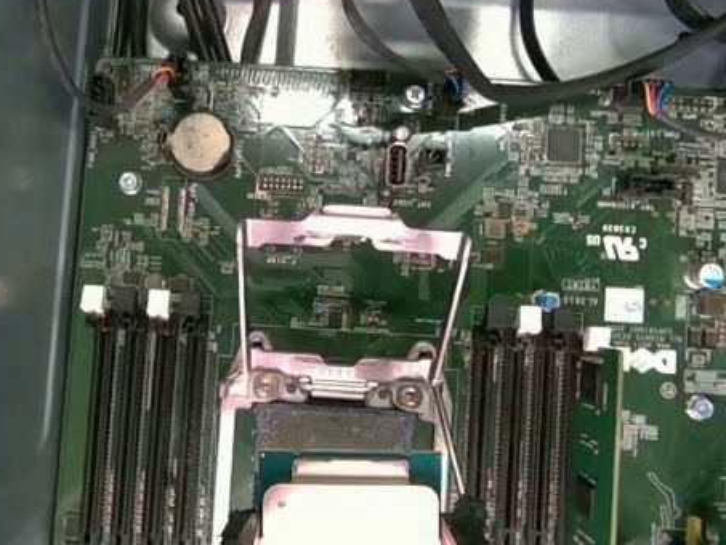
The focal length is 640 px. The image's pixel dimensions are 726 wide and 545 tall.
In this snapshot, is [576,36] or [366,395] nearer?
[366,395]

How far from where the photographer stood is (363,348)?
213 millimetres

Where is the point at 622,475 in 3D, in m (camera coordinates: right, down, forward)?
(0.086, 0.068, 0.217)

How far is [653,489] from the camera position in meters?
0.217

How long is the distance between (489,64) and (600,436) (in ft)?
0.440

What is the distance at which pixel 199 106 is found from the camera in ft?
0.702

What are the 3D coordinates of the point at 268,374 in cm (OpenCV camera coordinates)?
(-3.1, 3.3, 20.4)

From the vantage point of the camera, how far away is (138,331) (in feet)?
0.661

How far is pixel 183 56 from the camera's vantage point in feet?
0.652

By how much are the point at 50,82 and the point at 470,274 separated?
0.481 ft

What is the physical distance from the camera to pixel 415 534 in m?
0.150

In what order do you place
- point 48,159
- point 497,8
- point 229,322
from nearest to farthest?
point 48,159 → point 229,322 → point 497,8

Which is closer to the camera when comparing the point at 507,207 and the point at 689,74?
the point at 507,207

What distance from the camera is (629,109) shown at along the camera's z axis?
8.84 inches

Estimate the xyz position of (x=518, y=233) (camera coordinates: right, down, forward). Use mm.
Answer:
(52, -13, 219)

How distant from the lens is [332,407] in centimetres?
20.7

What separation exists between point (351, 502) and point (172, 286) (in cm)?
9.8

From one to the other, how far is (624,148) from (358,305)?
0.348 feet

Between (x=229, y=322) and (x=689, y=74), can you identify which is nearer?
(x=229, y=322)

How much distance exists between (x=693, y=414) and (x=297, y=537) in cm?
14.4

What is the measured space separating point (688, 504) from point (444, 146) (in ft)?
0.473

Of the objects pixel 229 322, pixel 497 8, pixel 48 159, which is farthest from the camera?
pixel 497 8

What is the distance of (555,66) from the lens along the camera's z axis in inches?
9.35
